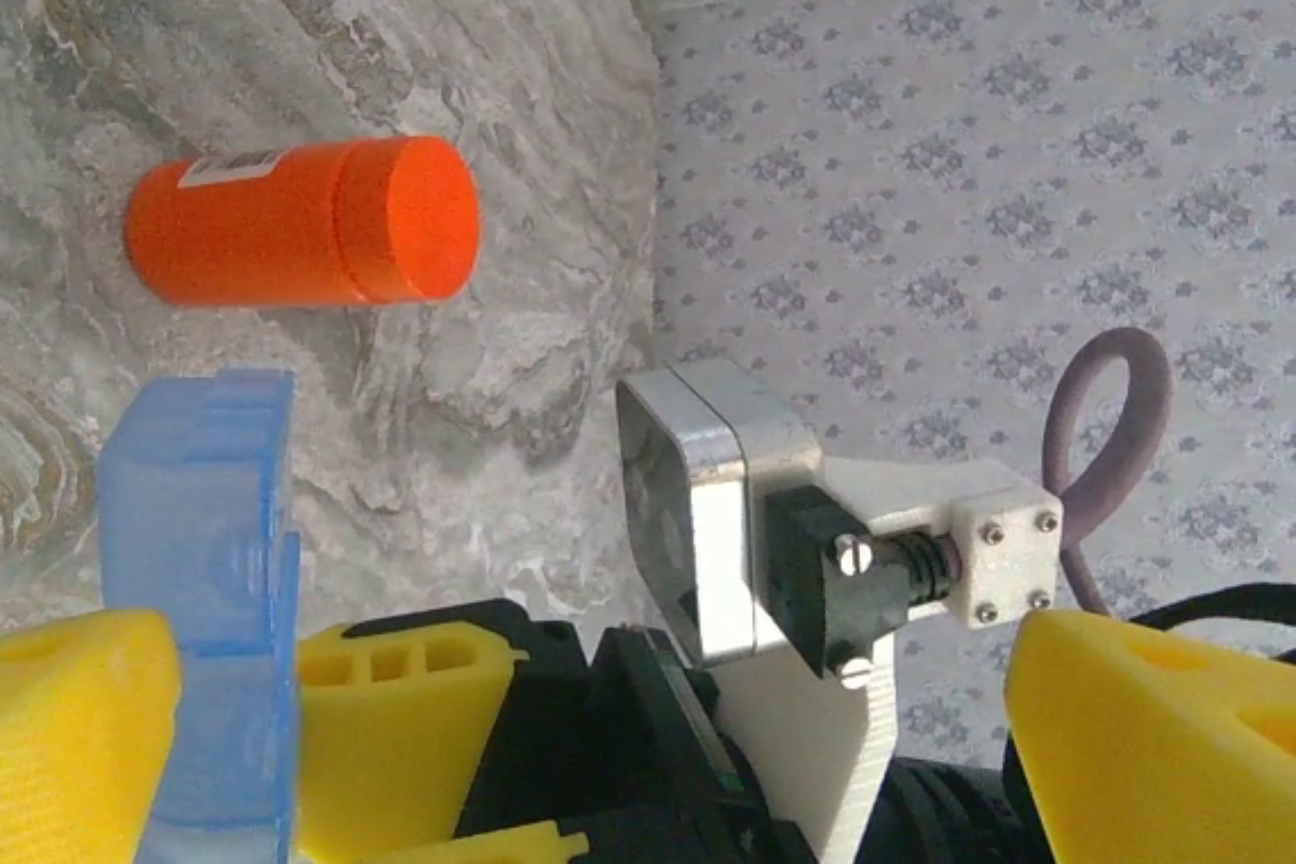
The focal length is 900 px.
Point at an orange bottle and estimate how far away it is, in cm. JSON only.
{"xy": [349, 221], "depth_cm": 25.8}
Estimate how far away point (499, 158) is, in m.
0.529
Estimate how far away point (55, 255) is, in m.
0.275
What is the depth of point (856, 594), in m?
0.125
